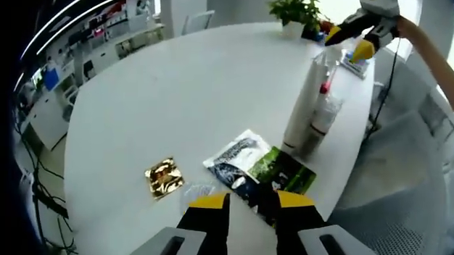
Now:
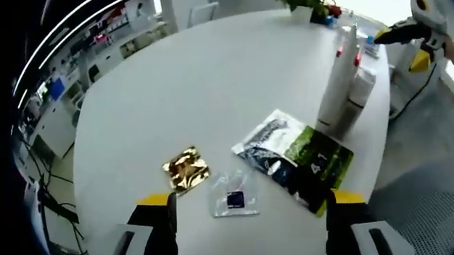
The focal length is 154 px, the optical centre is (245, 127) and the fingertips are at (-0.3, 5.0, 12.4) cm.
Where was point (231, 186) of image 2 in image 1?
[200, 194]
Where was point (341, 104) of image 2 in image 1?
[305, 130]
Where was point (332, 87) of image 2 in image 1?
[296, 113]
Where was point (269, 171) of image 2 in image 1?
[233, 185]
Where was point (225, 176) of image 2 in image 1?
[196, 185]
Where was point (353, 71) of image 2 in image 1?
[317, 99]
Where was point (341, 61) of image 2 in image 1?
[305, 89]
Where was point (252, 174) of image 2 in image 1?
[219, 186]
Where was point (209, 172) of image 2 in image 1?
[182, 181]
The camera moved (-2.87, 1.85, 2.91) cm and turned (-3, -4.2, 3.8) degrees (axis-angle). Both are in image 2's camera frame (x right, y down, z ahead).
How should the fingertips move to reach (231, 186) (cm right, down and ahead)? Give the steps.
Same point in image 1: (200, 194)
Lens distortion: too large to triangulate
Estimated depth ≈ 19.3 cm
Right of the camera ≈ -1.9 cm
Down from the camera ≈ 7.8 cm
From the fingertips = (right, down, depth) − fingertips = (-1.9, 7.8, 19.3) − (-0.3, 5.0, 12.4) = (-1.6, 2.8, 6.9) cm
Between the fingers? no
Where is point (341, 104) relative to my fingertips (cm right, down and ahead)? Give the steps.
Same point in image 1: (305, 130)
Lens distortion: too large to triangulate
Estimated depth ≈ 17.7 cm
Right of the camera ≈ 13.0 cm
Down from the camera ≈ -3.1 cm
From the fingertips = (right, down, depth) − fingertips = (13.0, -3.1, 17.7) − (-0.3, 5.0, 12.4) = (13.3, -8.1, 5.3) cm
Between the fingers? no
